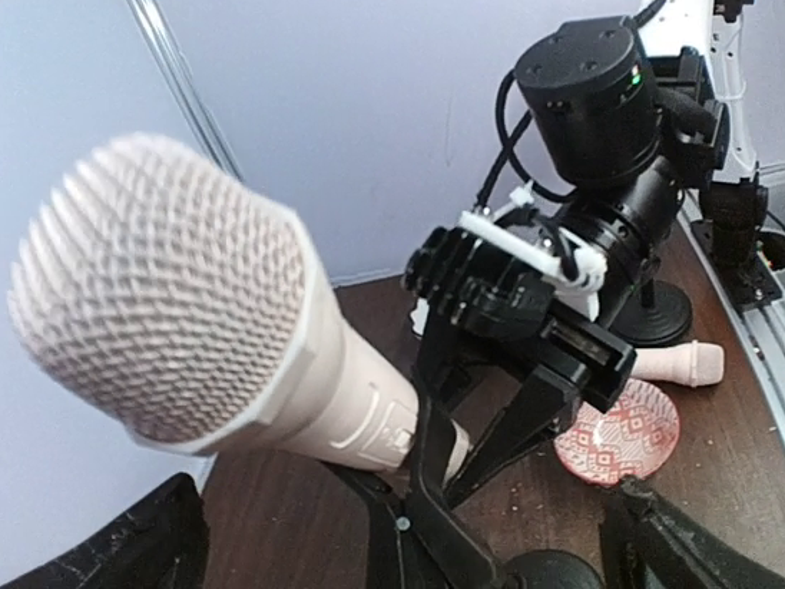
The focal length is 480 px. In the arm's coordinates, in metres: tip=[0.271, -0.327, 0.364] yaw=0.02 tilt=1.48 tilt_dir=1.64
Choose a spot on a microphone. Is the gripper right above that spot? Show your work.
Microphone: at (172, 295)
Where the gripper would land: (404, 509)
Gap right in the picture ≈ -0.003 m
Gap up in the picture ≈ -0.007 m, ignoring height (the point only appears above the landing spot because of the viewpoint)
Picture right, in the arm's axes = (cos(yaw), sin(yaw)) = (cos(0.02), sin(0.02)) = (1.000, 0.020)
Picture up, in the arm's axes = (-sin(yaw), cos(yaw)) = (-0.020, 1.000)
Move = gap right × picture right + gap up × picture up = -0.003 × (1.000, 0.020) + (-0.007) × (-0.020, 1.000) = (-0.003, -0.007) m
New position = tip + move = (0.271, -0.327) + (-0.003, -0.007) = (0.268, -0.334) m
Length of the move = √((-0.003)² + (-0.007)²) = 0.008 m
Lined up (within 0.02 m)? 0.008 < 0.02, so yes
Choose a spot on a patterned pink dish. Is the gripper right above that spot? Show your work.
Patterned pink dish: at (631, 439)
Where the gripper would land: (404, 509)
Gap right in the picture ≈ 0.098 m
Gap up in the picture ≈ 0.220 m
Picture right, in the arm's axes = (cos(yaw), sin(yaw)) = (cos(0.02), sin(0.02)) = (1.000, 0.020)
Picture up, in the arm's axes = (-sin(yaw), cos(yaw)) = (-0.020, 1.000)
Move = gap right × picture right + gap up × picture up = 0.098 × (1.000, 0.020) + 0.220 × (-0.020, 1.000) = (0.094, 0.222) m
New position = tip + move = (0.271, -0.327) + (0.094, 0.222) = (0.365, -0.105) m
Length of the move = √(0.094² + 0.222²) = 0.241 m
Lined up (within 0.02 m)? 0.241 ≥ 0.02, so no
